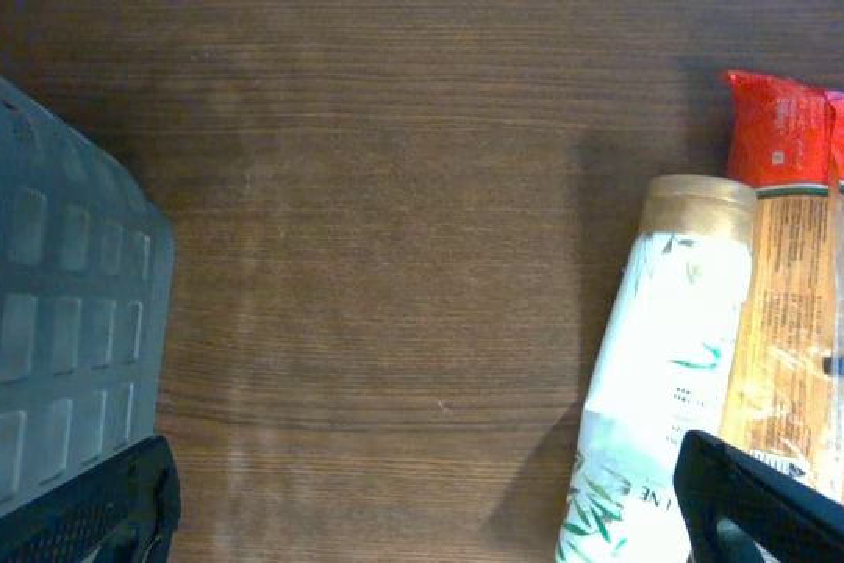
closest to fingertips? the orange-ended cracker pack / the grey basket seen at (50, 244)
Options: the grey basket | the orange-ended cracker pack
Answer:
the grey basket
